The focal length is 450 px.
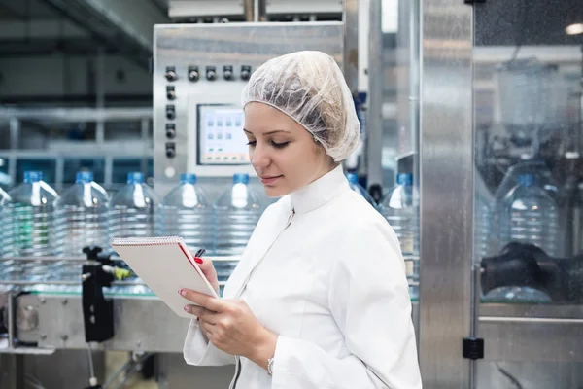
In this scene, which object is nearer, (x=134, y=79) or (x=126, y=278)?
(x=126, y=278)

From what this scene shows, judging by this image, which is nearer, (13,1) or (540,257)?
(540,257)

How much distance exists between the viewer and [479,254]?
1689 millimetres

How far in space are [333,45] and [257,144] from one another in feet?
4.64

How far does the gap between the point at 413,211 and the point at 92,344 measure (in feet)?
4.17

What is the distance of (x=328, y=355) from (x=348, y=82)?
1.66 meters

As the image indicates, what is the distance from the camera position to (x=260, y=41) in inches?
86.4

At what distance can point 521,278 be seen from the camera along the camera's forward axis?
1.72 meters

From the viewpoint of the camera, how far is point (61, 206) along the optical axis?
7.64ft

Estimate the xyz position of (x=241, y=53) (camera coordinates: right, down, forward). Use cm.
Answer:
(-24, -68, 221)

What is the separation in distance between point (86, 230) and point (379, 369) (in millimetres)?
1835

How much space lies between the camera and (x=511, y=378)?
182 centimetres

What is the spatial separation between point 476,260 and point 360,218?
0.96m

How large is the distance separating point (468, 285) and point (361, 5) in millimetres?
1503

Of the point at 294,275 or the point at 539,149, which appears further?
the point at 539,149

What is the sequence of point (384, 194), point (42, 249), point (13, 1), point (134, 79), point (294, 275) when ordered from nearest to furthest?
point (294, 275) → point (42, 249) → point (384, 194) → point (13, 1) → point (134, 79)

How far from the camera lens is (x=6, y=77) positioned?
23.6 feet

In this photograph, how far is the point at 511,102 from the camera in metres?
1.71

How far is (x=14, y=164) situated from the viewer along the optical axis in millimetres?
6230

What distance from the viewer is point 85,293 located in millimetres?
1579

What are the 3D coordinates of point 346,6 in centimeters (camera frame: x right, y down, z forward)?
(28, -95, 230)

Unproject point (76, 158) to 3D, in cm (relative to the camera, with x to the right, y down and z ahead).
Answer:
(-321, -54, 677)

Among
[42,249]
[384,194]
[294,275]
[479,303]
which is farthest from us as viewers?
[384,194]
